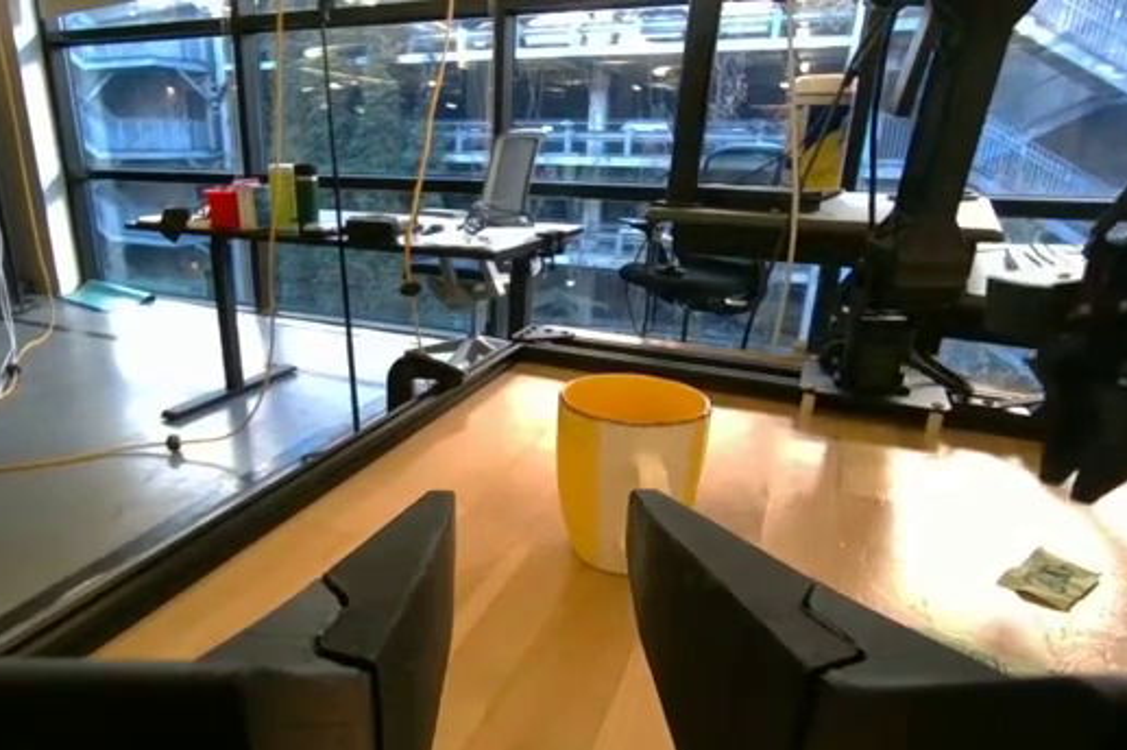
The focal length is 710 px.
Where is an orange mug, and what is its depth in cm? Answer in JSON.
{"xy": [633, 472], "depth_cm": 37.9}
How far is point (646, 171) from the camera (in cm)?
299.1
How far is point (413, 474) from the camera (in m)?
0.546
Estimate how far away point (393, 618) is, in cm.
6.6
